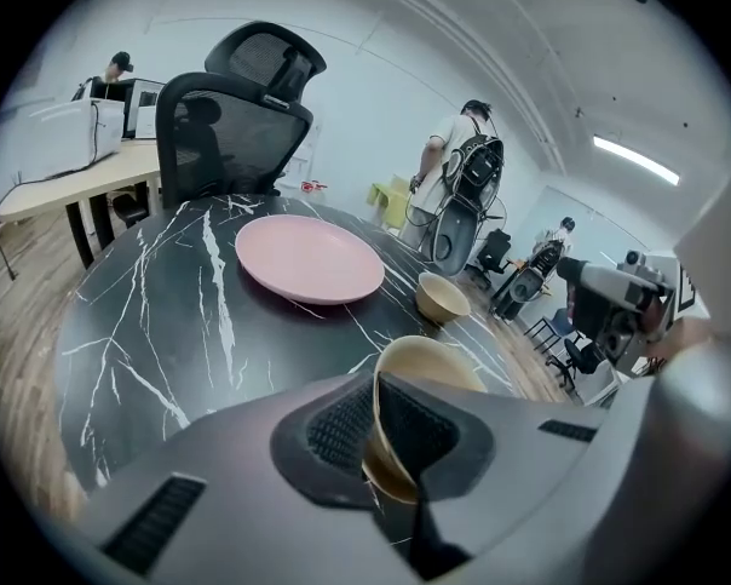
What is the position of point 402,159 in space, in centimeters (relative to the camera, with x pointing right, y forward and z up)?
(45.3, 194.3, 166.6)

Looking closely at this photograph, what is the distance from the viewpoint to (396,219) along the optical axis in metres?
1.86

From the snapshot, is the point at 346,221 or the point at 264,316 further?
the point at 346,221

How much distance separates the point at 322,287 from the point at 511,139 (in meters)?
3.82

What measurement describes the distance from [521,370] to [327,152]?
325.9cm

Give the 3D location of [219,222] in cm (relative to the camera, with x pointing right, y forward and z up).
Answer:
(-29.3, 29.8, 13.8)

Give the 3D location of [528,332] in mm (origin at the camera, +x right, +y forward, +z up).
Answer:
(2652, 2356, -680)

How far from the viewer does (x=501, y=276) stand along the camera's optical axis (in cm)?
305.9

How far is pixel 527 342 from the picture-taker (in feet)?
7.08

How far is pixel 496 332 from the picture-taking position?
198.2 centimetres

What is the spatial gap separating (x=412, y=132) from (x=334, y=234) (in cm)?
233.0

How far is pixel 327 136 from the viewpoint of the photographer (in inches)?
62.46

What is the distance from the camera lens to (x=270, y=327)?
194 millimetres

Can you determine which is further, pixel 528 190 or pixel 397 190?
pixel 528 190

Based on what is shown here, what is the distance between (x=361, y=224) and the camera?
58.8cm

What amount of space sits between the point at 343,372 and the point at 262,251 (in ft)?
0.72

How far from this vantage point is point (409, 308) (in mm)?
330

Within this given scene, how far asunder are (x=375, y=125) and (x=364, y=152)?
335 mm

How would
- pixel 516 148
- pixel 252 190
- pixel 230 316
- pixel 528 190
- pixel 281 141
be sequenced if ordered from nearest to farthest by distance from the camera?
pixel 230 316 → pixel 281 141 → pixel 252 190 → pixel 516 148 → pixel 528 190

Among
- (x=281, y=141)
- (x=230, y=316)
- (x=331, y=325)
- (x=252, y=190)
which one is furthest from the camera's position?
(x=252, y=190)

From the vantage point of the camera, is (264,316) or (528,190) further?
(528,190)

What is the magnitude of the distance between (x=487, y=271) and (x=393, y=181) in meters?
2.73

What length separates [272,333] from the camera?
19.0 centimetres
